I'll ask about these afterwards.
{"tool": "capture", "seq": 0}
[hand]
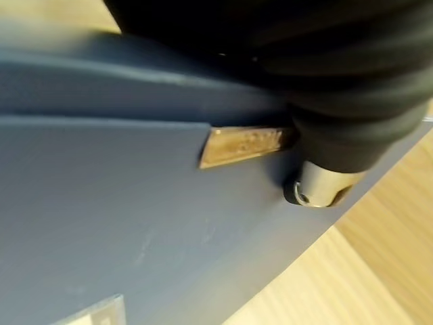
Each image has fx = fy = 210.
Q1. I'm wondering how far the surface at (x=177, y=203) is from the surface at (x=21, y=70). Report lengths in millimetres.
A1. About 50 mm

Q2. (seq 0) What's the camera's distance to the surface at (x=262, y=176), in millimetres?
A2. About 88 mm

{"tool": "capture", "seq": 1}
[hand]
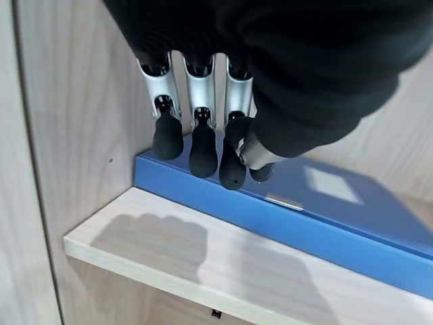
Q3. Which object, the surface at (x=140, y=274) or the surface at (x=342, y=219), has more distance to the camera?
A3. The surface at (x=342, y=219)

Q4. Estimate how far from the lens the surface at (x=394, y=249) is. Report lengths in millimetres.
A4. About 178 mm

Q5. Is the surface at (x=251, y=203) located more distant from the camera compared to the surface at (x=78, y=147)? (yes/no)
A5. Yes

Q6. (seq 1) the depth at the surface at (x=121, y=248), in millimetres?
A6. About 147 mm

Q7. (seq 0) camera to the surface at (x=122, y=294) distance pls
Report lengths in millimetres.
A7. About 85 mm

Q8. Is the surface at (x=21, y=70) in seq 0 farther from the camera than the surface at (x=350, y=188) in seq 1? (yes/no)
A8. No

